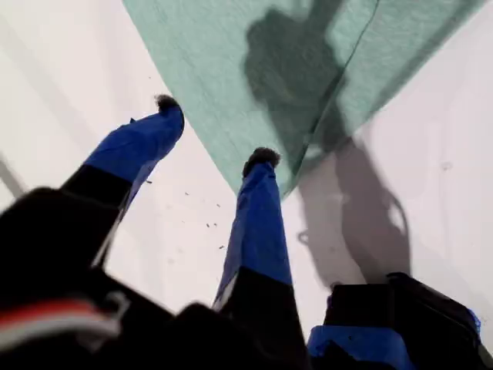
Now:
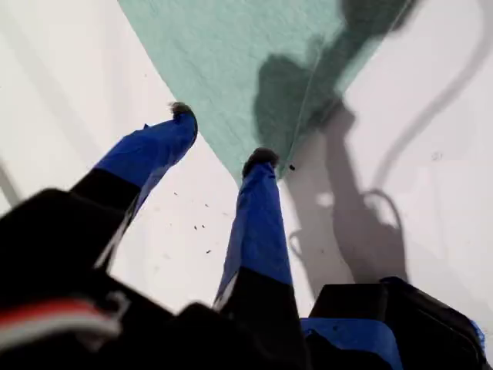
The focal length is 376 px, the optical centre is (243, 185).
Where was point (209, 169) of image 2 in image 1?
[219, 171]
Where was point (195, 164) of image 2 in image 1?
[204, 166]
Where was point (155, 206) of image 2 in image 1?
[166, 204]
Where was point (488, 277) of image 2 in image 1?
[489, 275]
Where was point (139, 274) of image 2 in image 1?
[154, 266]
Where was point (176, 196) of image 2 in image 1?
[187, 195]
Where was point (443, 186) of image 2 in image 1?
[451, 193]
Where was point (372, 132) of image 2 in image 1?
[383, 141]
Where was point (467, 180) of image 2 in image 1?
[474, 189]
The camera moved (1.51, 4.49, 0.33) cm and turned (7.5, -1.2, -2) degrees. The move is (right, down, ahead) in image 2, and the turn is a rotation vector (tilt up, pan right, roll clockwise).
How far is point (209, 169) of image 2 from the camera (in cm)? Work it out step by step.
Match in image 1: (219, 171)
Lens distortion: small
Without the rotation = (219, 171) rotated by (-7.5, 1.2, 2) degrees = (226, 220)
Disparity in y = 220 − 169 = 51 px
Pixels from centre = 220 − 185 = 35 px
Depth = (focal length × move down − pixels from centre × move ahead) / disparity = (376 × 4.49 − 35 × 0.33) / 51 = (1688.24 − 11.55) / 51 = 1676.69 / 51 = 32.9 cm
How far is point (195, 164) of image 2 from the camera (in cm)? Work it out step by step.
Match in image 1: (204, 166)
Lens distortion: small
Without the rotation = (204, 166) rotated by (-7.5, 1.2, 2) degrees = (212, 214)
Disparity in y = 214 − 164 = 50 px
Pixels from centre = 214 − 185 = 29 px
Depth = (focal length × move down − pixels from centre × move ahead) / disparity = (376 × 4.49 − 29 × 0.33) / 50 = (1688.24 − 9.57) / 50 = 1678.67 / 50 = 33.6 cm
